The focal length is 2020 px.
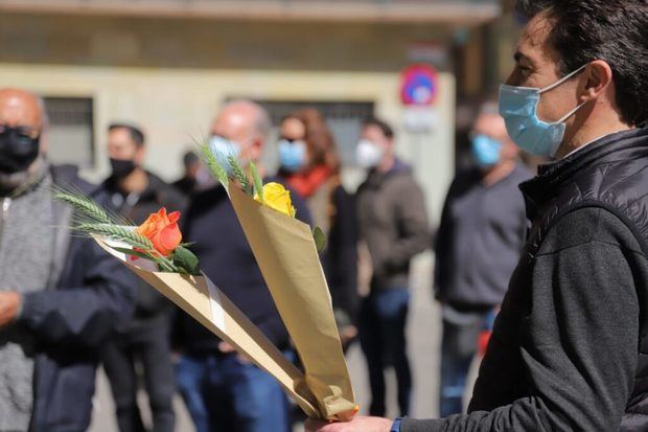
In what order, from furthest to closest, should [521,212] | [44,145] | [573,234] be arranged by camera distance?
[521,212]
[44,145]
[573,234]

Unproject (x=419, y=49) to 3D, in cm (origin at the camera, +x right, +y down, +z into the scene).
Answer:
(155, -270, 3284)

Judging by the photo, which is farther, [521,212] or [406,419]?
[521,212]

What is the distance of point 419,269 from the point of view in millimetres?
31750

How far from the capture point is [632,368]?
12.0 ft

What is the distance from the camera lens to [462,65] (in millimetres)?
40875

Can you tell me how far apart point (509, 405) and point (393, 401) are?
10.8 meters

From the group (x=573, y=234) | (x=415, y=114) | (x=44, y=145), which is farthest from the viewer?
(x=415, y=114)

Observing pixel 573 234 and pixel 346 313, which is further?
pixel 346 313

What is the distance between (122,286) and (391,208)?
612 cm

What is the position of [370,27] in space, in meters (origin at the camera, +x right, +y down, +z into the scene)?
(0.75, -3.03, 32.53)

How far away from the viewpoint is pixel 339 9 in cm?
3162

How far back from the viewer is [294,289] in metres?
4.04

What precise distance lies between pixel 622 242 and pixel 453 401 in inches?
323

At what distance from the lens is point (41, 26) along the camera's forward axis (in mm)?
30937

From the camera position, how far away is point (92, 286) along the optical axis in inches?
285

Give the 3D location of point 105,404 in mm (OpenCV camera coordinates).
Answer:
(-1622, 1394, 14984)

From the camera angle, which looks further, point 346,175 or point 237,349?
point 346,175

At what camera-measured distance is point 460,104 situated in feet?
138

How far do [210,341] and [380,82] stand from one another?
79.1ft

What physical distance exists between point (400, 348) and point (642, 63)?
9.16 metres

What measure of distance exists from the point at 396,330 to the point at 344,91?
1961 centimetres

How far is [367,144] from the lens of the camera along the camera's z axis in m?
14.2
